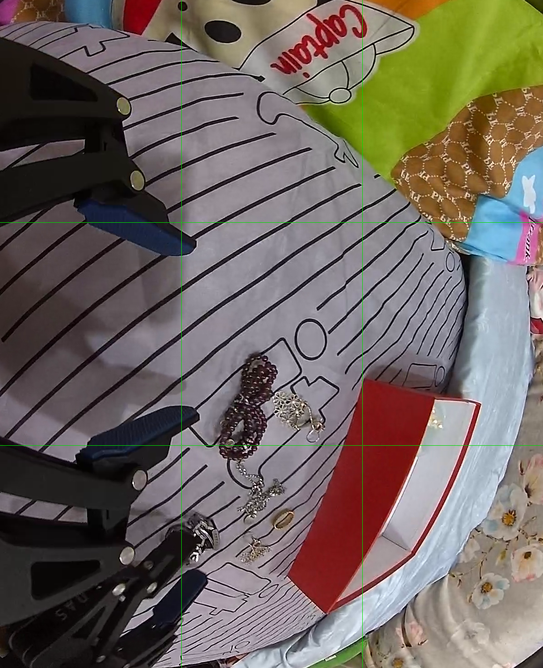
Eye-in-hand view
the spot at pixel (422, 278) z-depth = 0.25 meters.
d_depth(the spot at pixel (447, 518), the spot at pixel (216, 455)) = 0.25 meters.
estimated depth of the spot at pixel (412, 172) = 0.28 meters.
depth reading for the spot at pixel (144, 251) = 0.12 meters.
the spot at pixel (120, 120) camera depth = 0.06 meters.
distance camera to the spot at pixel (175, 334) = 0.14 meters.
